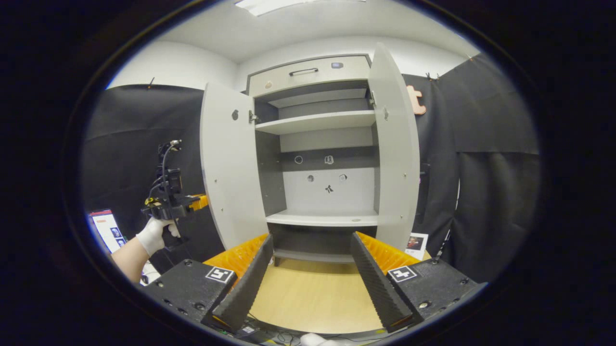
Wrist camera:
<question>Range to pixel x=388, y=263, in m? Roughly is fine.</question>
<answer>Roughly 0.08 metres</answer>
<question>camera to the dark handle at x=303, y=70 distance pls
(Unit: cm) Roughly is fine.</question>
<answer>Roughly 48 centimetres</answer>
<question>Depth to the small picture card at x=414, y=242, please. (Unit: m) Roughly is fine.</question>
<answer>Roughly 0.61 metres</answer>
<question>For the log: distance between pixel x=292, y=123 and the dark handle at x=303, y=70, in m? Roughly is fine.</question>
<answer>Roughly 0.26 metres</answer>
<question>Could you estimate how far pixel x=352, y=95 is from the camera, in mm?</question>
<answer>Roughly 639 millimetres</answer>
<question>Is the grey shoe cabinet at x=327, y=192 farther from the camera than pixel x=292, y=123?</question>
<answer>Yep</answer>
